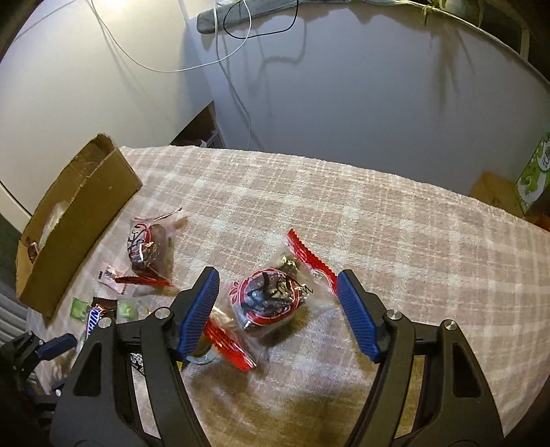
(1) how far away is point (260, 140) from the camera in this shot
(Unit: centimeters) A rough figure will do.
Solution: 74cm
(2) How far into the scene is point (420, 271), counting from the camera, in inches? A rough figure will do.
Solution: 5in
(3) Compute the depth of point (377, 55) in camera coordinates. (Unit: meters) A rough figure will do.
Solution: 0.35m
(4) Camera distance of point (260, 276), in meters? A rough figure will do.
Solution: 0.11m
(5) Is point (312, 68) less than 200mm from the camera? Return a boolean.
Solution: False
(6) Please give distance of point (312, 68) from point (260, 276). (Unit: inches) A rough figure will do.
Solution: 22in
